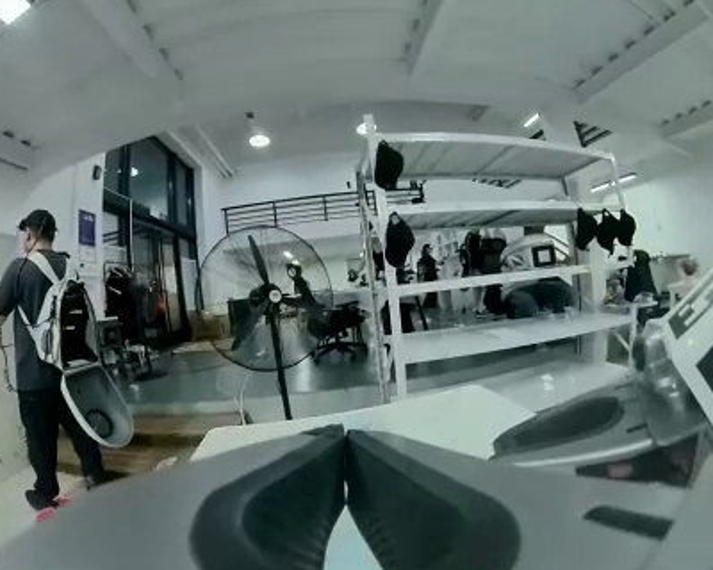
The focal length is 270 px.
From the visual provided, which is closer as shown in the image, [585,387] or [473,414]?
[473,414]

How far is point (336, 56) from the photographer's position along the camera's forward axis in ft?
5.878

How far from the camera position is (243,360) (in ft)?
4.055

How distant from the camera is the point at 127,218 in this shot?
354.8 cm

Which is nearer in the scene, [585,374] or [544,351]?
[585,374]

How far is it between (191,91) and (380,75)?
61.35 inches

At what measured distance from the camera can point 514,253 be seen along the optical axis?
66.98 inches

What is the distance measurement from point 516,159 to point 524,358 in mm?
1762

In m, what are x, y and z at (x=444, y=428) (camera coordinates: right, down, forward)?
(0.181, 0.288, 0.489)

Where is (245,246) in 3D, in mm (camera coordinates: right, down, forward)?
(-575, -204, 1327)

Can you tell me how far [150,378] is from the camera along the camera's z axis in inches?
99.29

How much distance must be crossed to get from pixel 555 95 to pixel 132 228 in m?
6.071

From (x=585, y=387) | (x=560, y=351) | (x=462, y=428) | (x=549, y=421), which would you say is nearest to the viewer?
(x=549, y=421)

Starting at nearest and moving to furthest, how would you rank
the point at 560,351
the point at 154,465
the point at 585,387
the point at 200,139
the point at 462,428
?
the point at 462,428
the point at 154,465
the point at 585,387
the point at 560,351
the point at 200,139

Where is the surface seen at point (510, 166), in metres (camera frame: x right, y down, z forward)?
(1.203, -0.933, 1.879)

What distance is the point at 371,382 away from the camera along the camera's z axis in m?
2.082

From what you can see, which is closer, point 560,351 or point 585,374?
point 585,374

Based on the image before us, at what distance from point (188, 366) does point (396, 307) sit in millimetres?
3031

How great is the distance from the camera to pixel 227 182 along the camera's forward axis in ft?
23.062

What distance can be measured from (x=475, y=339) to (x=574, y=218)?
1.446m

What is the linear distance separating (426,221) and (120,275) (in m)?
3.759

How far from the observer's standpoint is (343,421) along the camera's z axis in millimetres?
569

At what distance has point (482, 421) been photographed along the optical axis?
1.615 feet
